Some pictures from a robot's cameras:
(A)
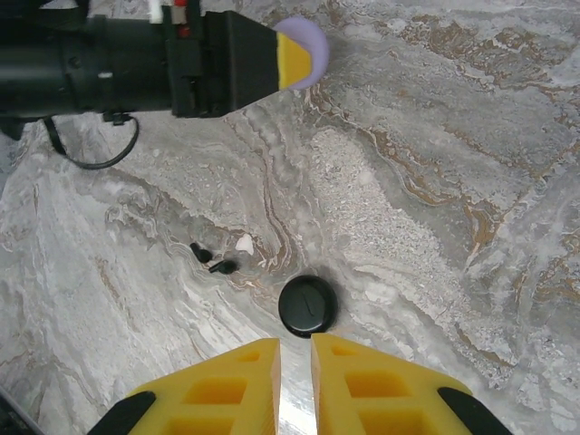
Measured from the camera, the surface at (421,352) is 246 millimetres away.
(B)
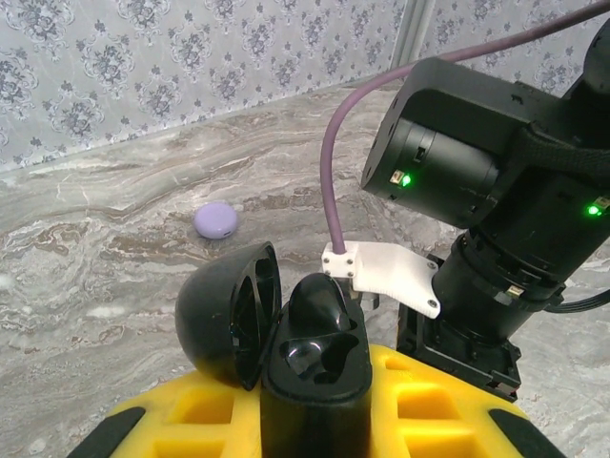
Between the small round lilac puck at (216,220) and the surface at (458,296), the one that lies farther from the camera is the small round lilac puck at (216,220).
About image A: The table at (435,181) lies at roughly 263 millimetres from the camera.
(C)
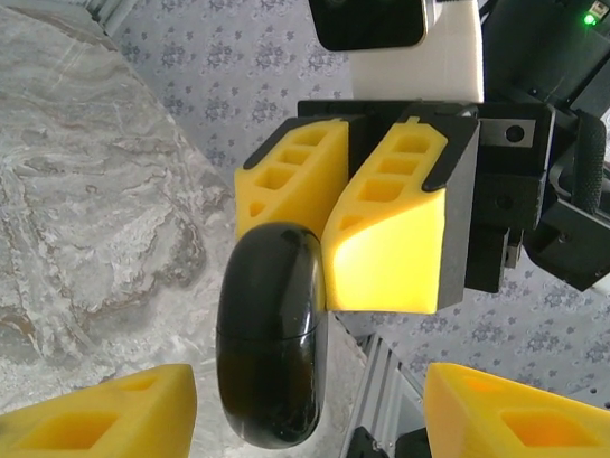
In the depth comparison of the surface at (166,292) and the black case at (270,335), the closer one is the black case at (270,335).
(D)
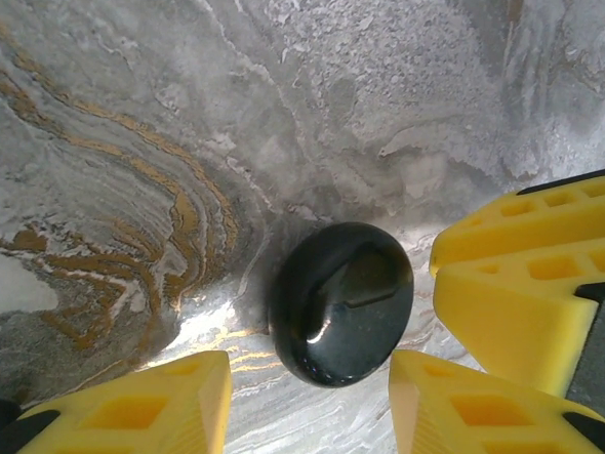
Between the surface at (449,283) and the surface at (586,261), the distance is 31 millimetres.
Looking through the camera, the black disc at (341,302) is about 107 millimetres away.
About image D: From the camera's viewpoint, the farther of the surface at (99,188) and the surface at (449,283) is the surface at (449,283).
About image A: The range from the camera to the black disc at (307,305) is 271 millimetres.
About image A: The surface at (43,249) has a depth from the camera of 504 millimetres.
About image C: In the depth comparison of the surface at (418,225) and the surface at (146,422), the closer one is the surface at (146,422).
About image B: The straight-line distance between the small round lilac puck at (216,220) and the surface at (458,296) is 290 millimetres.
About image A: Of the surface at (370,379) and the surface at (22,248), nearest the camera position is the surface at (370,379).
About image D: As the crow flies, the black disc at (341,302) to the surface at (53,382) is 69 millimetres.
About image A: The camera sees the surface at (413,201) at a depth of 268 millimetres.
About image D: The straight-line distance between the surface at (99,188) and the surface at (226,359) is 45 millimetres.
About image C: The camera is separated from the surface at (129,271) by 465 millimetres.
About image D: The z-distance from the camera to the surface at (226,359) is 87 millimetres.
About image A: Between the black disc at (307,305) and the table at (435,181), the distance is 134 millimetres.
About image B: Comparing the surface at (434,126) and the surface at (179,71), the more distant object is the surface at (179,71).
